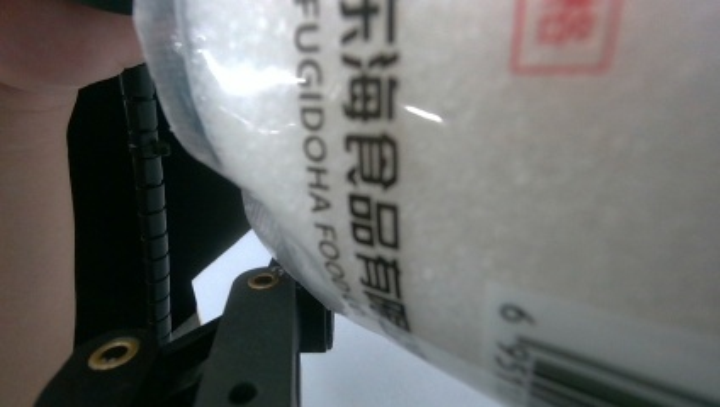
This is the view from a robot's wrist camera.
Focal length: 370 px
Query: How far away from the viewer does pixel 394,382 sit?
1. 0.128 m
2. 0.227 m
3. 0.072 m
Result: 2
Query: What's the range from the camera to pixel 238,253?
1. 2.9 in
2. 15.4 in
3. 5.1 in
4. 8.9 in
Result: 2
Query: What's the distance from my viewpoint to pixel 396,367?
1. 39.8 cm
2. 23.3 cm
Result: 2
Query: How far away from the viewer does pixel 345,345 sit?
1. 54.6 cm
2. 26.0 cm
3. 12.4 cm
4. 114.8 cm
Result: 2
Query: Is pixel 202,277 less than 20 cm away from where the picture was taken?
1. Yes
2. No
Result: 2
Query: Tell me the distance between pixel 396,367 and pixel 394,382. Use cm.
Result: 0.9 cm
